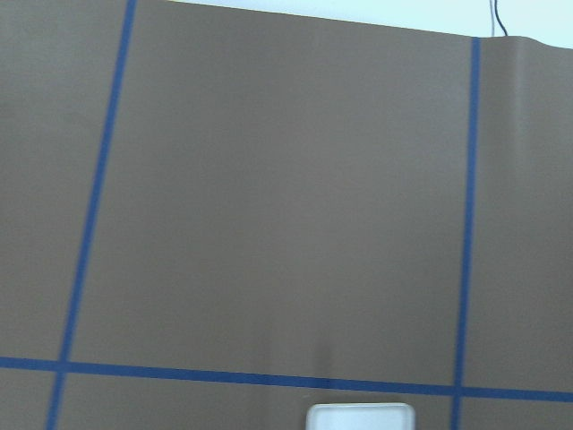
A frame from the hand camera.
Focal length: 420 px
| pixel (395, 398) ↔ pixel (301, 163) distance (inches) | 10.4 |
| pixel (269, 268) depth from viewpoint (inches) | 17.1 |
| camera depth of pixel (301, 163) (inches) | 17.8 |
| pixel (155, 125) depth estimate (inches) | 17.5 |
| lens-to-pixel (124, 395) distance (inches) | 16.1 |
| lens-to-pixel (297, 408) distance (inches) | 16.5 |
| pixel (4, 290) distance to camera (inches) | 16.2 |
